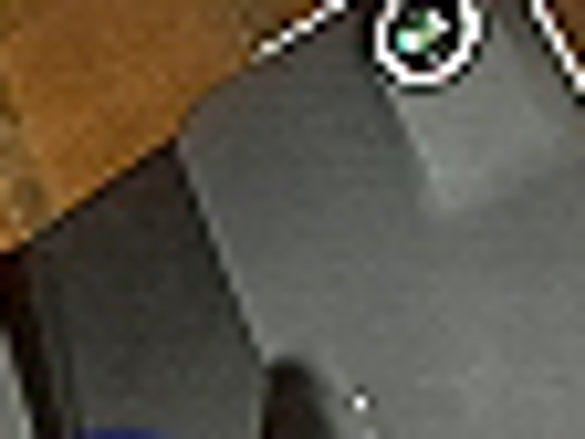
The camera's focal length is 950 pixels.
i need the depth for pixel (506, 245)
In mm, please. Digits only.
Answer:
502
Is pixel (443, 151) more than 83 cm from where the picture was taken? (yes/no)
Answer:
no
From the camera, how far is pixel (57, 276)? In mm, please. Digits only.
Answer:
704
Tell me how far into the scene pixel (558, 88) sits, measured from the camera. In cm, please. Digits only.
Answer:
49.6
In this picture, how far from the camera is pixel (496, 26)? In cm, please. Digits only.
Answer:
51.4
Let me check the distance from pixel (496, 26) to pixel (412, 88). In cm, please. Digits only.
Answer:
5.2
